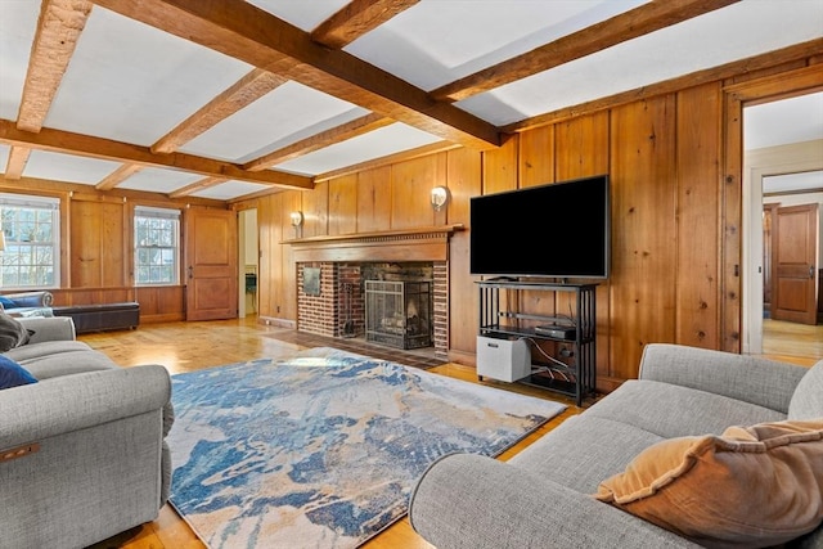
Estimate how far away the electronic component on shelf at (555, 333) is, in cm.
320.7
